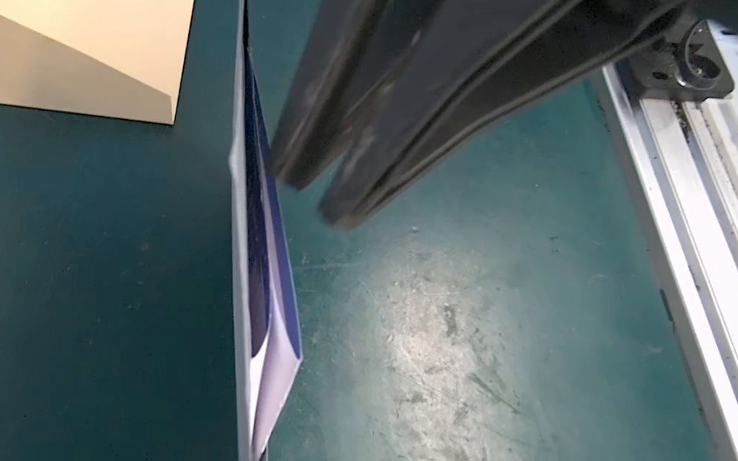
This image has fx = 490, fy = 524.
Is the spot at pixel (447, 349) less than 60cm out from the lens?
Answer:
yep
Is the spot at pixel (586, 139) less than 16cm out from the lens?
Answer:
nope
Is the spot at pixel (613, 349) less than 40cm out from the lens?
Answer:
yep
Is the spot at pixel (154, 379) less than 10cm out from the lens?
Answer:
nope
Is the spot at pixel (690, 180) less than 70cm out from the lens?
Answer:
yep
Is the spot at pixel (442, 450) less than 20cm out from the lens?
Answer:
nope
